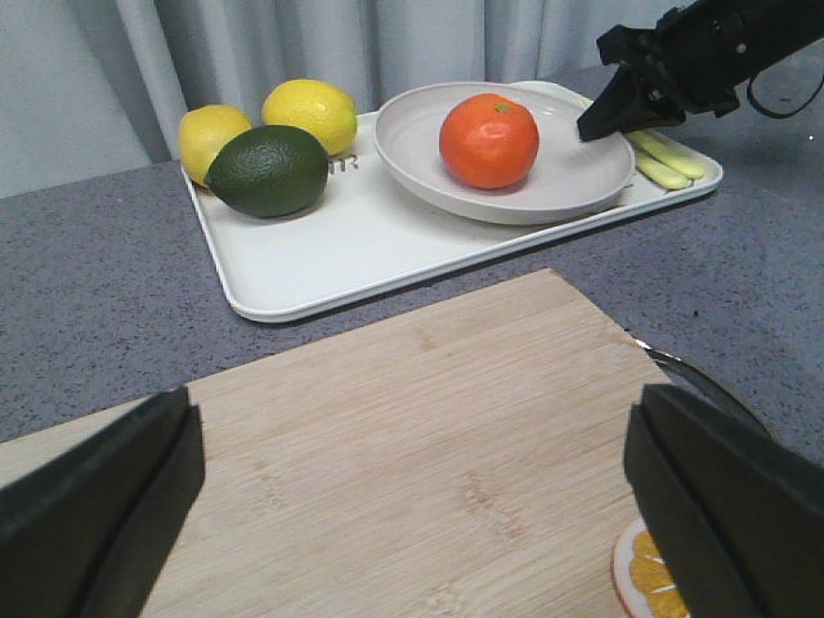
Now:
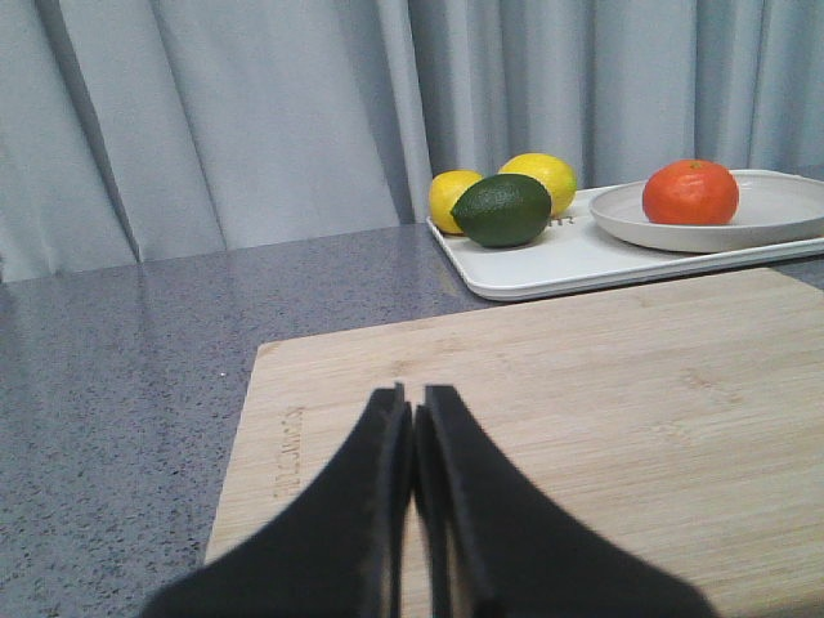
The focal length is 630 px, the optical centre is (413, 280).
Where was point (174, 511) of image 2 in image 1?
out of view
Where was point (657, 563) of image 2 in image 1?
out of view
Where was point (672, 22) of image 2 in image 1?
out of view
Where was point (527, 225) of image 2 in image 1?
[301, 193]
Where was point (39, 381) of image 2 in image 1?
out of view
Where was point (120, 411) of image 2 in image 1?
out of view
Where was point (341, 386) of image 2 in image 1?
hidden
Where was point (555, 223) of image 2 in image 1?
[338, 167]
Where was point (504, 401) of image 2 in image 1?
[259, 567]
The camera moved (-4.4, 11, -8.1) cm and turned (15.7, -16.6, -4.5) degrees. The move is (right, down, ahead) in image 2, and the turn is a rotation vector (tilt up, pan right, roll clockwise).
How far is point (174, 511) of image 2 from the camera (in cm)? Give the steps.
Same point in image 1: out of view, so can't triangulate
Estimated depth ≈ 26.5 cm
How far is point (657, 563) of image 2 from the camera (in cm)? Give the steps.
Same point in image 1: out of view, so can't triangulate
Estimated depth ≈ 18.9 cm
